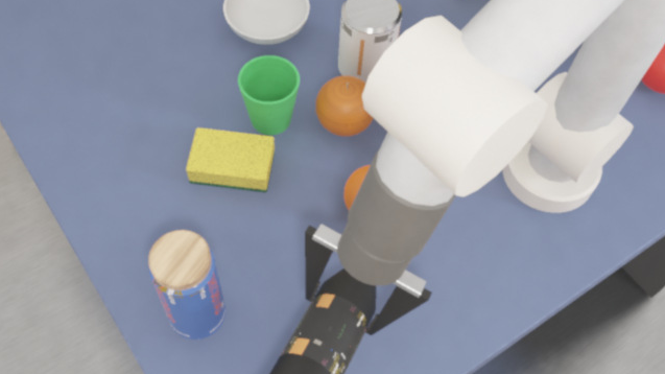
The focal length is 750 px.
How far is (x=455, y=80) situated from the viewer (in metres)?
0.485

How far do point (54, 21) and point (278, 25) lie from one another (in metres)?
0.310

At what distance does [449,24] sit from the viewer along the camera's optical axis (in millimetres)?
518

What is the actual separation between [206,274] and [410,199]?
0.240 meters

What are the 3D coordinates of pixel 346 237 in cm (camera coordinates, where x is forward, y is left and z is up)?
(62.9, -1.1, -4.3)

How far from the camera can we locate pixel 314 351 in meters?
0.665

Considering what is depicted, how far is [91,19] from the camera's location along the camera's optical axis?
1.037 meters

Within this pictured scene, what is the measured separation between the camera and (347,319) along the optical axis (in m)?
0.697

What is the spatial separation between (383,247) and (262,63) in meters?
0.401

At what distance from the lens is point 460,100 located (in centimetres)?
48.1

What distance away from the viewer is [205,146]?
89.7 centimetres

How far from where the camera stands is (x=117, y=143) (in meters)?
0.934

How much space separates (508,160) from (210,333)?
0.406 metres

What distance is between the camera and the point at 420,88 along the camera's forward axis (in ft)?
1.613

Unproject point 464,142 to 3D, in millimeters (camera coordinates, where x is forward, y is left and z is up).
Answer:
(478, -84, 28)

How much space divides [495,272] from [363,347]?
179 millimetres

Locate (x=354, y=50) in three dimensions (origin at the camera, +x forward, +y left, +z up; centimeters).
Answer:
(93.6, -2.7, 17.0)
